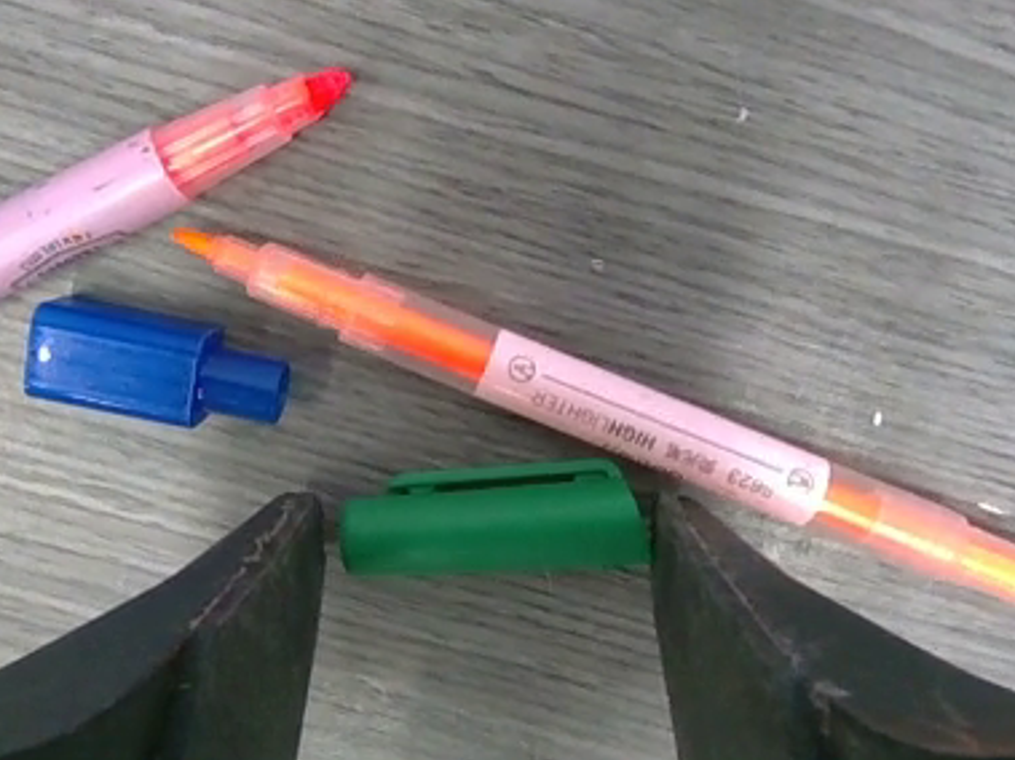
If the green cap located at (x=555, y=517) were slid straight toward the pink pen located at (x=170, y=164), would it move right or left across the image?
left
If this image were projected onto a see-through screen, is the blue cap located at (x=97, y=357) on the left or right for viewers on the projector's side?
left
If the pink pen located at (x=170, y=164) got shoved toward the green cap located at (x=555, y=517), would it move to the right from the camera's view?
yes
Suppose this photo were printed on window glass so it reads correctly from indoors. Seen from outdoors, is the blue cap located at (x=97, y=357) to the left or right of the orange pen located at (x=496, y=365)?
right
